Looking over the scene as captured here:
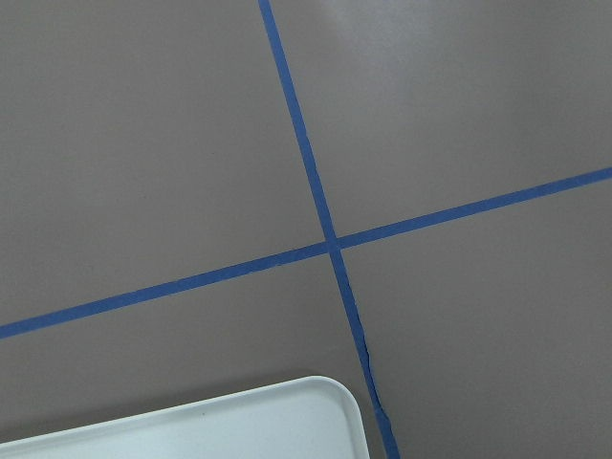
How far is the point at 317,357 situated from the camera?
1.176ft

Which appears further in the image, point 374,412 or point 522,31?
point 522,31

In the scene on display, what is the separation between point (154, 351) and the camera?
351 mm

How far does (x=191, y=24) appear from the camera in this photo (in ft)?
1.334

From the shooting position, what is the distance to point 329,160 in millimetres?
391

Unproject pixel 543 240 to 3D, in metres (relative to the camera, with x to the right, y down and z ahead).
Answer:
(0.208, 0.007, 0.390)

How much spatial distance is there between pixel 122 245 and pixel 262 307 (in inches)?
4.94

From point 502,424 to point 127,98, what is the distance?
1.368 feet

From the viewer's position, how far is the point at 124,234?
1.203ft

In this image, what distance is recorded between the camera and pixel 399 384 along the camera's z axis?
14.12 inches

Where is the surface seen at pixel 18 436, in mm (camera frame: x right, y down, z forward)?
(-217, 154, 332)

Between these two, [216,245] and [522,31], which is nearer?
[216,245]

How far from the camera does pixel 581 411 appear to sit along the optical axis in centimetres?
36.4

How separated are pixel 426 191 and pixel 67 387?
0.332m

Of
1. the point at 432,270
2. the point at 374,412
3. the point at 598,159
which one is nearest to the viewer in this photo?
the point at 374,412

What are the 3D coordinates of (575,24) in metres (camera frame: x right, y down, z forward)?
(0.264, -0.205, 0.435)

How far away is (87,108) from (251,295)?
0.216 m

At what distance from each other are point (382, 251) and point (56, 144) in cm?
29.1

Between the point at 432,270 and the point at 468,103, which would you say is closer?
the point at 432,270

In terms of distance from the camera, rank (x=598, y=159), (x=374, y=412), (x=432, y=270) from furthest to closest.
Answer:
1. (x=598, y=159)
2. (x=432, y=270)
3. (x=374, y=412)

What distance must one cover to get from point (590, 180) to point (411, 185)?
0.167m

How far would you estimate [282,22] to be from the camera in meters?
0.413

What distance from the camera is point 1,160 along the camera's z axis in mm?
371
